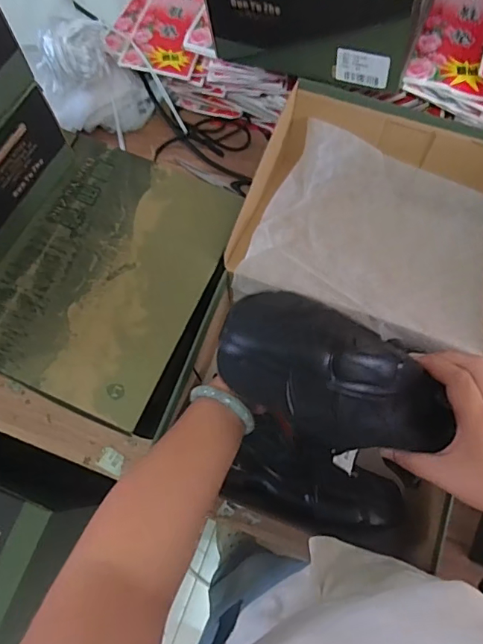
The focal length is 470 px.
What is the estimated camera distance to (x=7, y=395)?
2.181ft

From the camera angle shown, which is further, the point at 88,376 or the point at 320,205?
the point at 320,205

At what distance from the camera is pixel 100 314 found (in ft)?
1.82

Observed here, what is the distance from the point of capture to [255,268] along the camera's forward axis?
0.57 m

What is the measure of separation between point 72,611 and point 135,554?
0.05 m

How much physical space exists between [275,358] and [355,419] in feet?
0.28

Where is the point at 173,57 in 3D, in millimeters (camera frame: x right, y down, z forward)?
(-109, -423, 748)

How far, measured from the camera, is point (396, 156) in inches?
25.91

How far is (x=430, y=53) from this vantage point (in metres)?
0.61

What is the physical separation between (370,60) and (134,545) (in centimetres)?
57.9

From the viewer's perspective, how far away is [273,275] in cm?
56.8

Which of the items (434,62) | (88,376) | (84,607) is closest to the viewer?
(84,607)

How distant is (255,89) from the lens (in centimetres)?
72.2

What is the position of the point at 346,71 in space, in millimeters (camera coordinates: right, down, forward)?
(132, -317, 592)

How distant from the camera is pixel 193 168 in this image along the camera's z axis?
0.77 m

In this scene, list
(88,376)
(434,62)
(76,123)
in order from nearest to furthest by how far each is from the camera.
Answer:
(88,376)
(434,62)
(76,123)

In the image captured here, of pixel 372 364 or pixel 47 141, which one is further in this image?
pixel 47 141

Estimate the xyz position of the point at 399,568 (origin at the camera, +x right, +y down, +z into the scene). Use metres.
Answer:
(0.148, 0.230, 0.436)

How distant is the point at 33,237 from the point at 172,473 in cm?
37.4

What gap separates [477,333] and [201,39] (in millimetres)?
566

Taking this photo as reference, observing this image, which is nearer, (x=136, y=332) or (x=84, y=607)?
(x=84, y=607)

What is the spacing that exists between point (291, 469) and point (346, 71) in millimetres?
493

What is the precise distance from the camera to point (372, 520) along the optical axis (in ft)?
1.65
